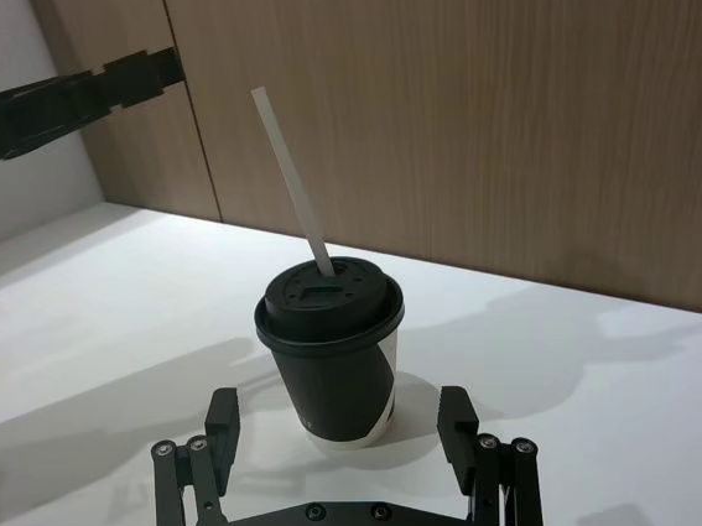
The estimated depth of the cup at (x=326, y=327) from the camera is 10 inches.
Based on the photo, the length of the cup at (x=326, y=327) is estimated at 4 inches.
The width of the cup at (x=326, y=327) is 3 inches.
